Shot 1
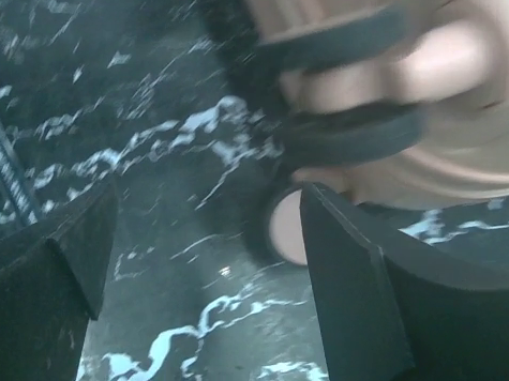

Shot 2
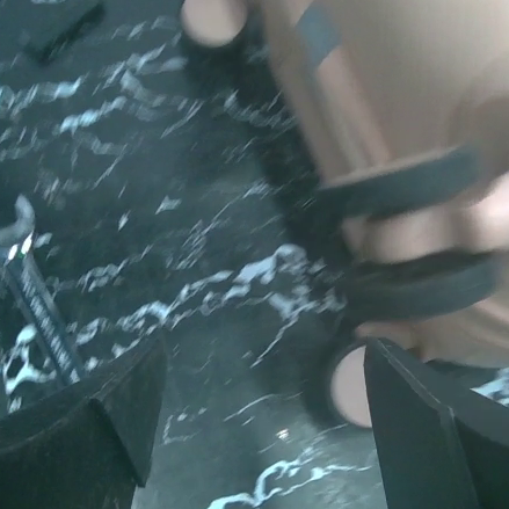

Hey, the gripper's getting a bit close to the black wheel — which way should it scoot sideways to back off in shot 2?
left
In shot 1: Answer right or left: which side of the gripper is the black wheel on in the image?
right
